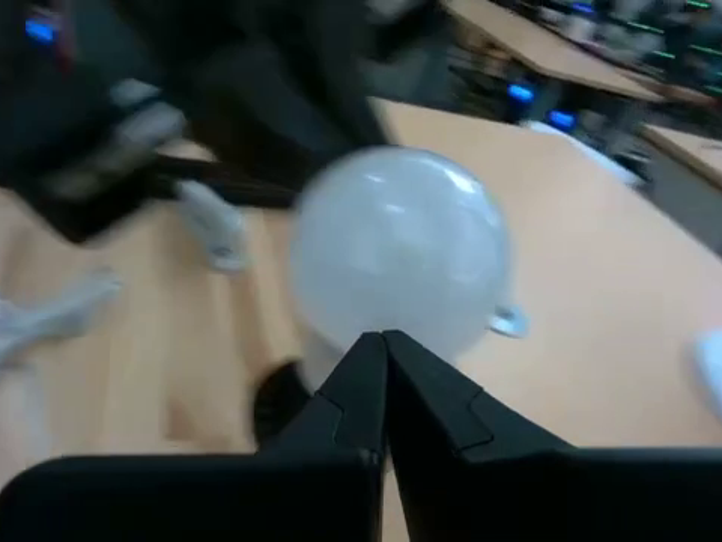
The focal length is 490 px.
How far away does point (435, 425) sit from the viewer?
2.74 inches

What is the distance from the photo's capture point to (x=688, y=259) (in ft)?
2.90

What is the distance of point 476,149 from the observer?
100.7 centimetres

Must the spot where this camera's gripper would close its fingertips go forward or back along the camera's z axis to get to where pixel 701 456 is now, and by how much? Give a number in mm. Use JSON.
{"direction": "back", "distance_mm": 72}

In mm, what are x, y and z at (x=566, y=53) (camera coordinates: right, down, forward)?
(1086, -1152, 2588)

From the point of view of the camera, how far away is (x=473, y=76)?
3536 millimetres

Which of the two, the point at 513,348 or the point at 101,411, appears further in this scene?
the point at 513,348

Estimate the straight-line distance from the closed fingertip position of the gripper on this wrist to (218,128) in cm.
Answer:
9.7

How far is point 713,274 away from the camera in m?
0.87

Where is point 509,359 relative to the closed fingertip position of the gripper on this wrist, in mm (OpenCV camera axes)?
(150, 76, 418)

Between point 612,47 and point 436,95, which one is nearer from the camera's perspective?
point 612,47

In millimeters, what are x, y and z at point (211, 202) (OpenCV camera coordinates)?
(-162, -74, 522)

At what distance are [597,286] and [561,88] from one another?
80.29 inches

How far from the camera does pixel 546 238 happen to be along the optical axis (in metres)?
0.78

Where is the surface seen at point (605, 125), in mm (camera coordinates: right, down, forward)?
(1485, -884, 2983)

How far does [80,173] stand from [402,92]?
3.54 m

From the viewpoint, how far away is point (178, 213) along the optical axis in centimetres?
55.8

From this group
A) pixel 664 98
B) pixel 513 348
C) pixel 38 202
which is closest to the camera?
pixel 38 202

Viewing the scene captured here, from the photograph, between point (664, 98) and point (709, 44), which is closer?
point (664, 98)

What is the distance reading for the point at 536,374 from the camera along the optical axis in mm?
522

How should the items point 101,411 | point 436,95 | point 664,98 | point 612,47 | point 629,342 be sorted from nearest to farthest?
point 101,411 → point 629,342 → point 664,98 → point 612,47 → point 436,95

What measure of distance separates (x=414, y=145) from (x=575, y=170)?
0.41 m

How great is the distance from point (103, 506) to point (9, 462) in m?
0.36

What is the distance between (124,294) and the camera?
44.2 cm

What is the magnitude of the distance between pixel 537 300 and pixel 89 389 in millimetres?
513

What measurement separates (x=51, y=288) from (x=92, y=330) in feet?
0.21

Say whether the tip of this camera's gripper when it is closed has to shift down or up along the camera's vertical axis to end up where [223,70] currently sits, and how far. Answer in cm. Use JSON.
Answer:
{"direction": "up", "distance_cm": 7.8}
